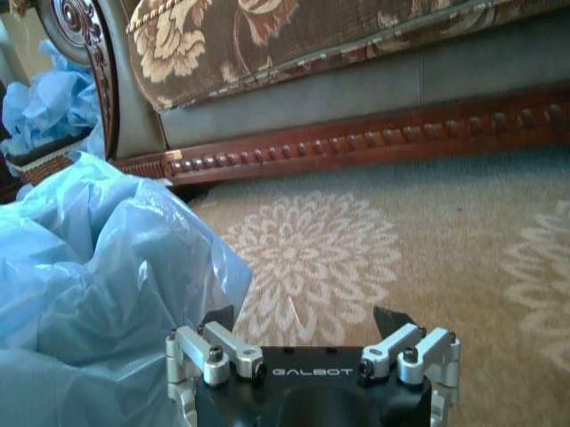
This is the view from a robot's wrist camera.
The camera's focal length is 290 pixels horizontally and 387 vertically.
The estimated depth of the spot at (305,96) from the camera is 25.6 inches.
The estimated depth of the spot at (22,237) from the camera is 10.4 inches.
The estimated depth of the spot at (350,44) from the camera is 19.9 inches.
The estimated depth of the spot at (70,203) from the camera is 11.4 inches.
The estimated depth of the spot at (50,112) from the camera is 46.5 inches.
